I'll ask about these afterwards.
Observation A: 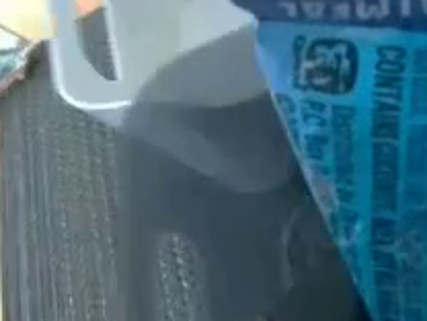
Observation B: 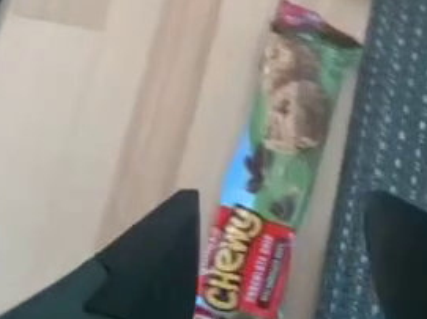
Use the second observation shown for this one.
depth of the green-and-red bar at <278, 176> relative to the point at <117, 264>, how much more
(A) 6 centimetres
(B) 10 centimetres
B
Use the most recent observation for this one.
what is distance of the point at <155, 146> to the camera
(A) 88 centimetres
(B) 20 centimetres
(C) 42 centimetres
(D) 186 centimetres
B
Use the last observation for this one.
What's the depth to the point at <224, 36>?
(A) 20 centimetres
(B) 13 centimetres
A
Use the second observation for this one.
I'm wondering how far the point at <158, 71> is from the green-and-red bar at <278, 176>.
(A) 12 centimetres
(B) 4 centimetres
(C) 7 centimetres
C
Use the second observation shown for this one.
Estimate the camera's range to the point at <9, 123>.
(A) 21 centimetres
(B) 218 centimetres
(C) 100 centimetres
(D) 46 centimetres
A
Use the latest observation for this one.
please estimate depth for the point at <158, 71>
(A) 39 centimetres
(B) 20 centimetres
B
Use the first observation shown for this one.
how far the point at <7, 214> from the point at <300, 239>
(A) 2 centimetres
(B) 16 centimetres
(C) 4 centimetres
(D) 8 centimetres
B
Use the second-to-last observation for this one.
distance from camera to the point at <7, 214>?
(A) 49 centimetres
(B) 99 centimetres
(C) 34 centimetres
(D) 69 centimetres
C
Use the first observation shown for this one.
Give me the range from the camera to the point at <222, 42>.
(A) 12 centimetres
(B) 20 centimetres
B
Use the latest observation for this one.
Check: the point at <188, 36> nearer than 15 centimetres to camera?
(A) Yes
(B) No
B
